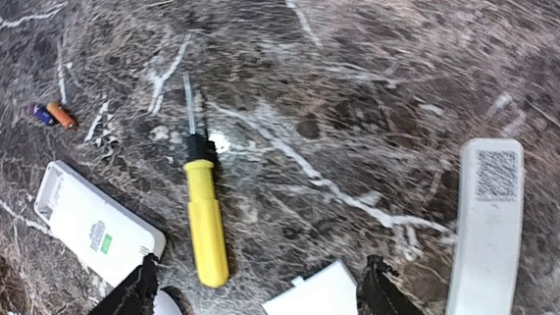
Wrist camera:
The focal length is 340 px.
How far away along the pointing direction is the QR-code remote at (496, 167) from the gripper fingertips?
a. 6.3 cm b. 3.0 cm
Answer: a
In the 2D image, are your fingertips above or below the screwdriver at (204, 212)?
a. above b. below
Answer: b
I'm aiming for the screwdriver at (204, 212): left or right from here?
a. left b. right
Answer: a
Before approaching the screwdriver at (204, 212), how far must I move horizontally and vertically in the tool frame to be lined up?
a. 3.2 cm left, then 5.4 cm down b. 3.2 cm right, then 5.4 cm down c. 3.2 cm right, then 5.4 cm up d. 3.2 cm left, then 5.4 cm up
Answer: a
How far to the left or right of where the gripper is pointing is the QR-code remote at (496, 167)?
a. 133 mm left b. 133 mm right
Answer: b
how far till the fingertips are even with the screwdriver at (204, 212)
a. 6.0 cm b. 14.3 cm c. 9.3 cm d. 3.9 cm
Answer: c
